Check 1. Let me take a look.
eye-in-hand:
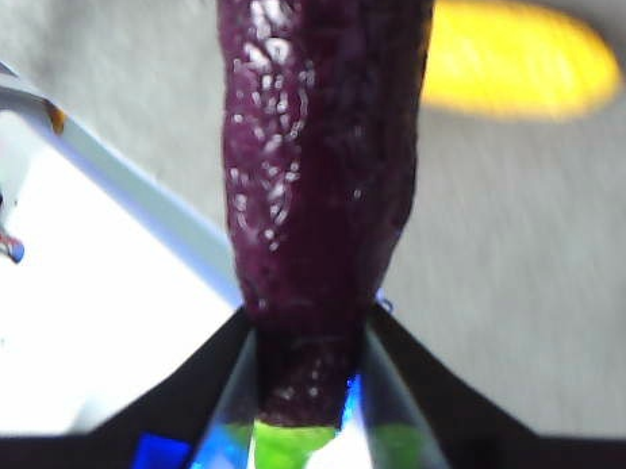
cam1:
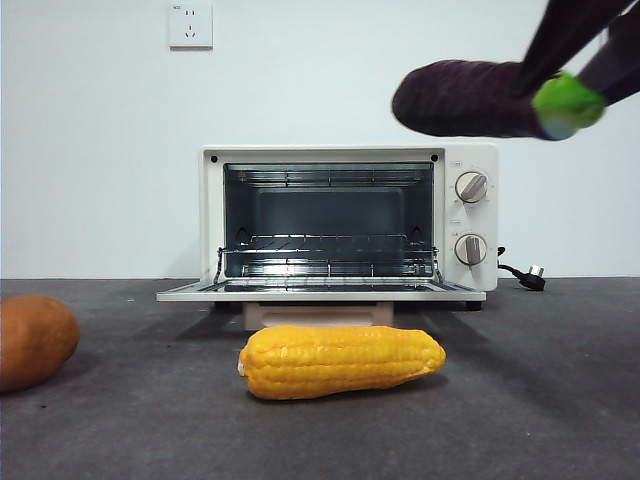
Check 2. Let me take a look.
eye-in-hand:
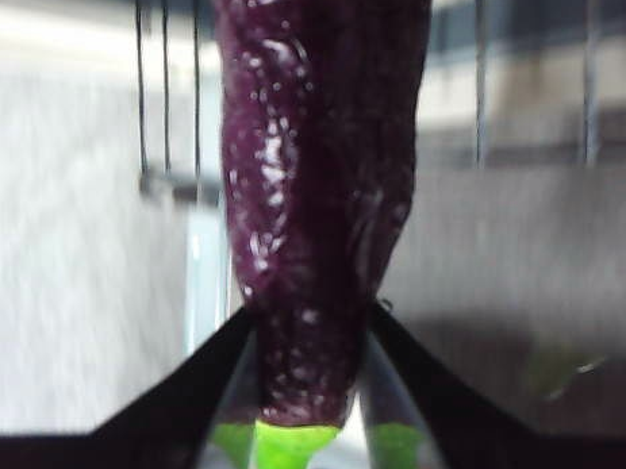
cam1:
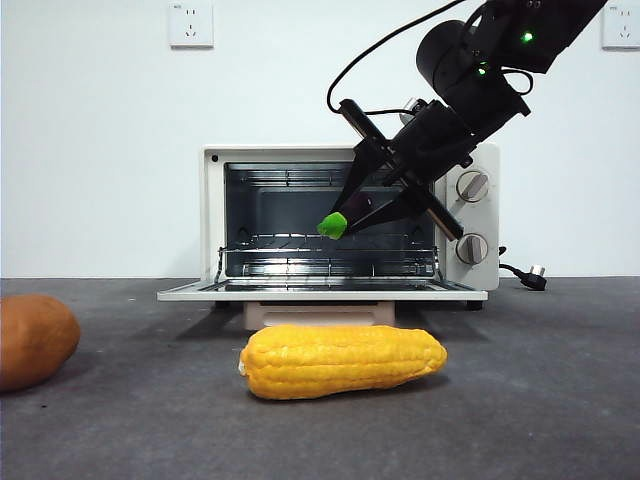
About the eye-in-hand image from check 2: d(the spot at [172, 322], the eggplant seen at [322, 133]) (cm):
32.9
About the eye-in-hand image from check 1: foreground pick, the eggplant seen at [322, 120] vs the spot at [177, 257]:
eggplant seen at [322, 120]
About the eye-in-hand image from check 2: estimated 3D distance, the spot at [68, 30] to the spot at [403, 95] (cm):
18.3
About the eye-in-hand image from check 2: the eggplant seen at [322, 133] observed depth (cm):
9.4
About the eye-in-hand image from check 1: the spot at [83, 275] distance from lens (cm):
43.9
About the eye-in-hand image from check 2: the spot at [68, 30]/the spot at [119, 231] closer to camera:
spot at [68, 30]
